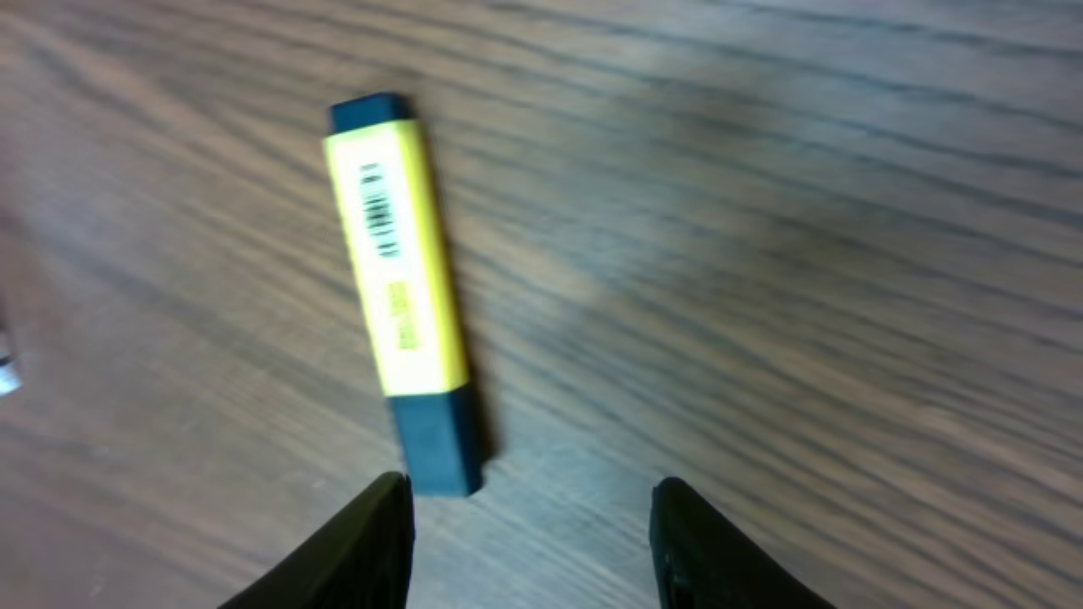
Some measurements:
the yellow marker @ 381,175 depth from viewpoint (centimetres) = 14
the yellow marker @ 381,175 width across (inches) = 1
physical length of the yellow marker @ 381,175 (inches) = 4
